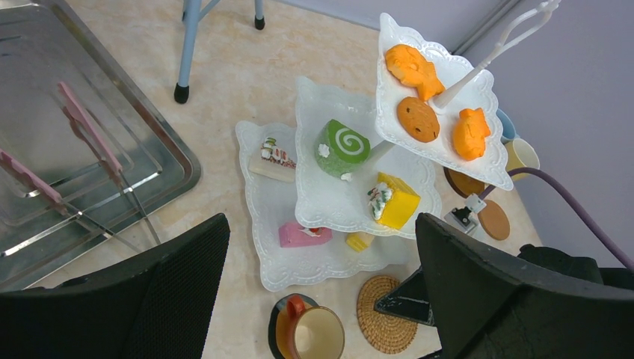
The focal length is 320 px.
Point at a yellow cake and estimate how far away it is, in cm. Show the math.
Position in the image: (395, 200)
Endpoints: (370, 190), (413, 213)
Span in the image = sqrt((413 - 370)^2 + (213 - 190)^2) = 49 px
Actual span: about 5.2 cm
Distance from the camera = focal length * actual span / span in the image = 320 * 5.2 / 49 = 34.0 cm
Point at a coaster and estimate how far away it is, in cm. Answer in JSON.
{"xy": [388, 330], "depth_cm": 45.7}
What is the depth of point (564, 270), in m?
0.28
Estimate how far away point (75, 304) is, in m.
0.06
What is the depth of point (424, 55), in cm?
31.3
